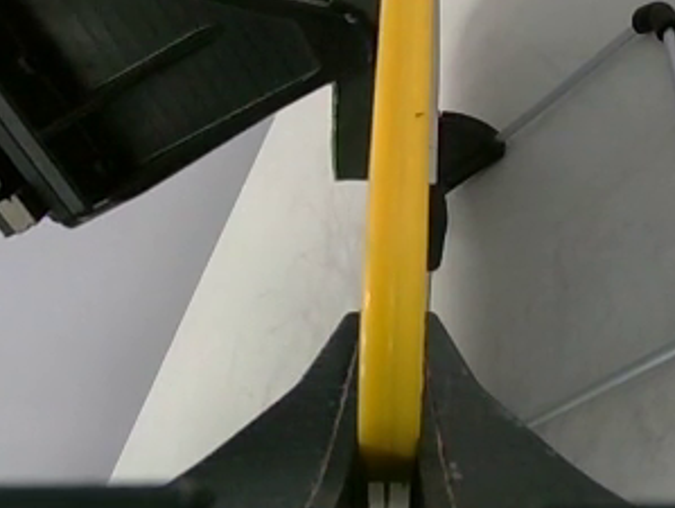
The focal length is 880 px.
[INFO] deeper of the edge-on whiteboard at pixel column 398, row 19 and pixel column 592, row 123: pixel column 592, row 123
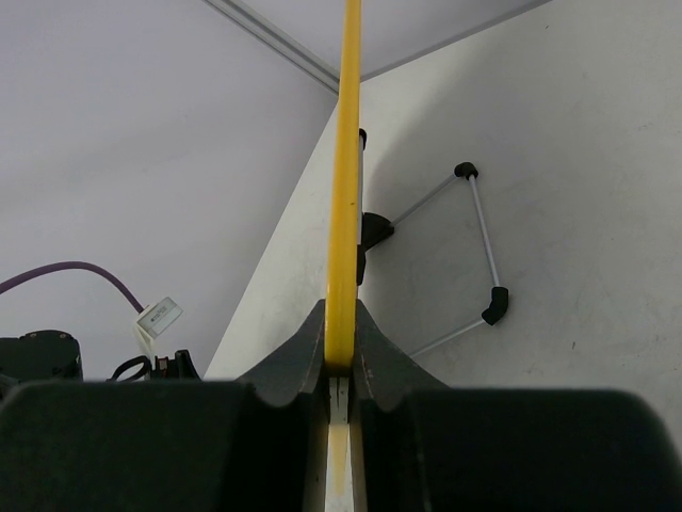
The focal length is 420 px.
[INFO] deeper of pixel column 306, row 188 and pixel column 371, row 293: pixel column 306, row 188
